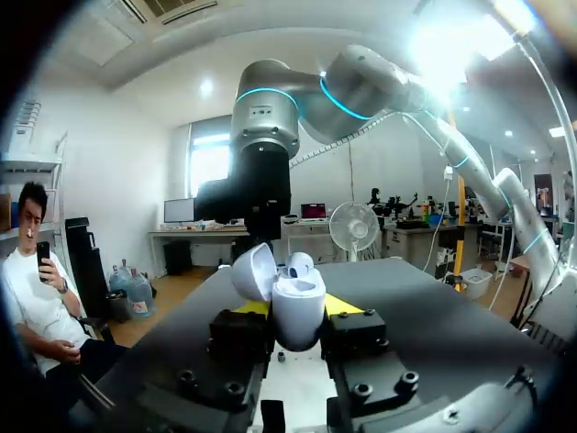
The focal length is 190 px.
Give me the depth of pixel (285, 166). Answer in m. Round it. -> 0.22 metres
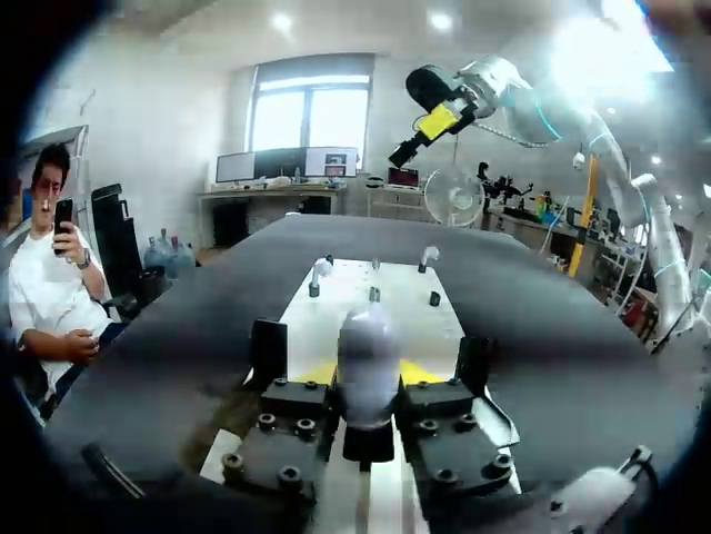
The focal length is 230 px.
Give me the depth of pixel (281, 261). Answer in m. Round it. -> 0.32 metres
